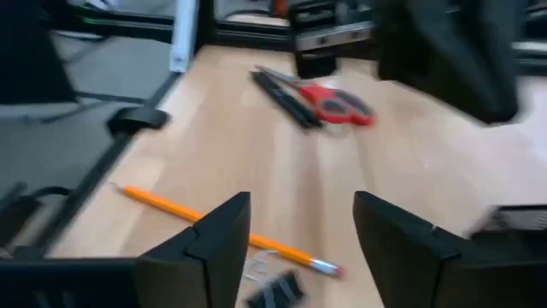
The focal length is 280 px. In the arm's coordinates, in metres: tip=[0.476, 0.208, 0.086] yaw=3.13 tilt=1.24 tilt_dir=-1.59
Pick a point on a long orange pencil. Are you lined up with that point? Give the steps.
Long orange pencil: at (261, 242)
Where the gripper would land if it went straight down: (288, 293)
Gap right in the image ~ -0.017 m
Gap up in the image ~ 0.035 m
Image right, in the arm's axes = (cos(yaw), sin(yaw)) = (cos(3.13), sin(3.13)) = (-1.000, 0.012)
Image up, in the arm's axes = (-sin(yaw), cos(yaw)) = (-0.012, -1.000)
Move = gap right * image right + gap up * image up = -0.017 * (-1.000, 0.012) + 0.035 * (-0.012, -1.000) = (0.017, -0.035) m
New position = tip + move = (0.476, 0.208) + (0.017, -0.035) = (0.493, 0.173) m
Length of the move = sqrt(0.017**2 + (-0.035)**2) = 0.039 m
Lined up (within 0.02 m)? 0.039 >= 0.02, so no
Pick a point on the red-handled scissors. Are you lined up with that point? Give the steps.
Red-handled scissors: at (340, 108)
Where the gripper would land if it went straight down: (288, 293)
Gap right in the image ~ 0.066 m
Gap up in the image ~ 0.206 m
Image right, in the arm's axes = (cos(yaw), sin(yaw)) = (cos(3.13), sin(3.13)) = (-1.000, 0.012)
Image up, in the arm's axes = (-sin(yaw), cos(yaw)) = (-0.012, -1.000)
Move = gap right * image right + gap up * image up = 0.066 * (-1.000, 0.012) + 0.206 * (-0.012, -1.000) = (-0.068, -0.205) m
New position = tip + move = (0.476, 0.208) + (-0.068, -0.205) = (0.408, 0.003) m
Length of the move = sqrt((-0.068)**2 + (-0.205)**2) = 0.216 m
Lined up (within 0.02 m)? 0.216 >= 0.02, so no
